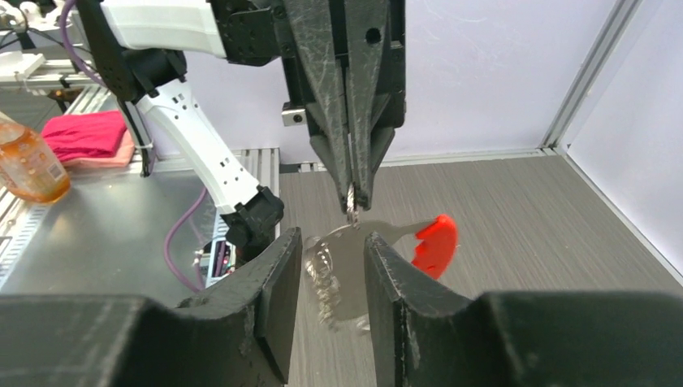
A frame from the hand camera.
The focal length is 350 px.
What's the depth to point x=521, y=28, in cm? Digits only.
73.2
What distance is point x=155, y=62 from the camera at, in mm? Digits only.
438
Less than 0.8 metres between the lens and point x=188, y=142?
Yes
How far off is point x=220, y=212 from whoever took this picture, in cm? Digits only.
53.5
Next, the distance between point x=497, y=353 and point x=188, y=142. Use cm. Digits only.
50.2
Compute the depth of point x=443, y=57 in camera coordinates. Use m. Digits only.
0.757
